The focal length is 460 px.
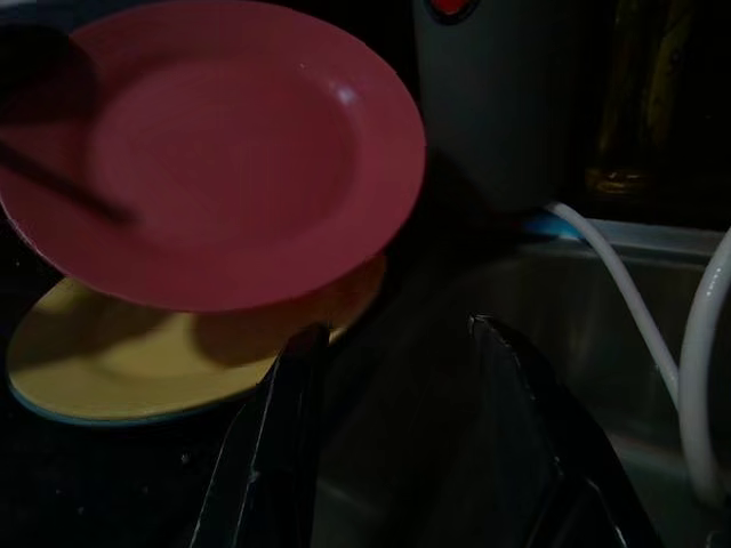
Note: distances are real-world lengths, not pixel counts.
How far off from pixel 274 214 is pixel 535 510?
183 mm

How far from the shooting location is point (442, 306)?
320 mm

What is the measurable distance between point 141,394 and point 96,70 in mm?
175

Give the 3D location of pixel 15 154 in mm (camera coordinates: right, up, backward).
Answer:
(-160, 50, -210)

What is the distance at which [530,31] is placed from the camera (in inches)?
11.03

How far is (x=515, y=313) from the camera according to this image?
0.350 metres

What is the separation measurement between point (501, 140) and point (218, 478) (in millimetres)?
302

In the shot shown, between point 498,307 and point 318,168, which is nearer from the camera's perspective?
point 318,168

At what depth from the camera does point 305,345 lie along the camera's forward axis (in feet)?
0.303

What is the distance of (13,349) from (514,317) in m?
0.321

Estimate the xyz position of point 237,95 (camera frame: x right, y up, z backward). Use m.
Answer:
(-0.071, 0.095, -0.258)

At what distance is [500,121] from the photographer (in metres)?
0.311

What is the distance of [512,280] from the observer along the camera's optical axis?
1.143 feet

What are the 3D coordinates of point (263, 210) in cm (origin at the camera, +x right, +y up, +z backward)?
(-4.9, 2.6, -22.6)

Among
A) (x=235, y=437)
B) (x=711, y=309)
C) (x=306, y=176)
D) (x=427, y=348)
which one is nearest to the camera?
(x=235, y=437)

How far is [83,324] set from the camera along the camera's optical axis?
0.882ft

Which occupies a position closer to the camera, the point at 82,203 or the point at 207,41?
the point at 82,203

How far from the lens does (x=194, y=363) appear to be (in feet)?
0.763

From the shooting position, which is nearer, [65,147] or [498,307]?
[65,147]

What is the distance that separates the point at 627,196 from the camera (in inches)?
13.56

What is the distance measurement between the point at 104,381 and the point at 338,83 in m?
0.201

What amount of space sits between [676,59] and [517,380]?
0.323 metres

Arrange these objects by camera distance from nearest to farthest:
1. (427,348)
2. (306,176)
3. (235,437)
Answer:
(235,437), (306,176), (427,348)
